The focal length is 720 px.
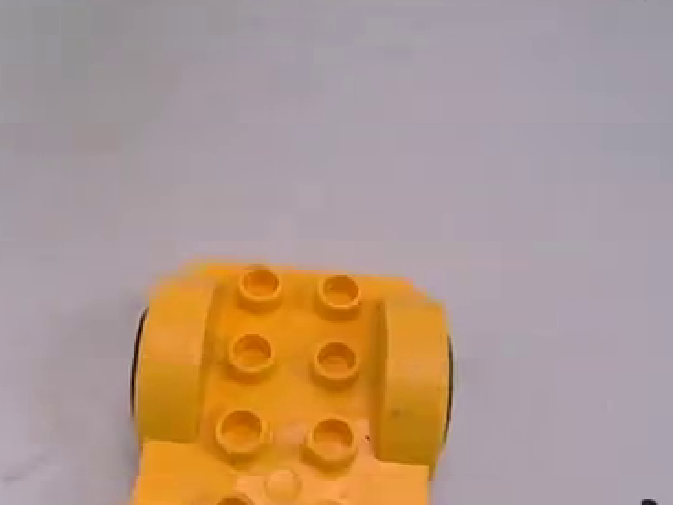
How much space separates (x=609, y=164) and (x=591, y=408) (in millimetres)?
82

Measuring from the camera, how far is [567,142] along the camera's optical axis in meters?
0.219

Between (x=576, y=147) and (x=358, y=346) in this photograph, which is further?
(x=576, y=147)

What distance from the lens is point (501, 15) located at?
0.258 m

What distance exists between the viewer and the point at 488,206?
0.199 metres

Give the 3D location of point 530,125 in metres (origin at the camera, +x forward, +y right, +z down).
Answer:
(0.223, 0.058, -0.038)

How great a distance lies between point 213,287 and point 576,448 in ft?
0.282

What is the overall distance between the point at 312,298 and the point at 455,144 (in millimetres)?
88

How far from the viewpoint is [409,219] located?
0.194 meters

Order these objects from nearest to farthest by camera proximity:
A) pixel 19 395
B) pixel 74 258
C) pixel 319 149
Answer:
pixel 19 395 < pixel 74 258 < pixel 319 149

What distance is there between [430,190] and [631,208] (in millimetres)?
56

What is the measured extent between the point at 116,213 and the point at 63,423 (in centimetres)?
6.0

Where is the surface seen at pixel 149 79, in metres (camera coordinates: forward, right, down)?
(0.221, -0.058, -0.053)

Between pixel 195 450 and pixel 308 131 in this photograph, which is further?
pixel 308 131

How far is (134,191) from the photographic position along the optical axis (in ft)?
0.627

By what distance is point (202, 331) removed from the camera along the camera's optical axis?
12.6 cm

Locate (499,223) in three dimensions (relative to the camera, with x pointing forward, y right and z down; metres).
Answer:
(0.196, 0.043, -0.008)

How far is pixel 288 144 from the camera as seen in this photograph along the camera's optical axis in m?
0.208

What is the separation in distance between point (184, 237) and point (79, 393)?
49 millimetres

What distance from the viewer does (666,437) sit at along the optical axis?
160mm

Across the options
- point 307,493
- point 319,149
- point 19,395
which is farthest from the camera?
point 319,149

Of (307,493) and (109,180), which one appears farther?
(109,180)

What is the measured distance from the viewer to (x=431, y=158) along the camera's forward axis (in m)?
0.209
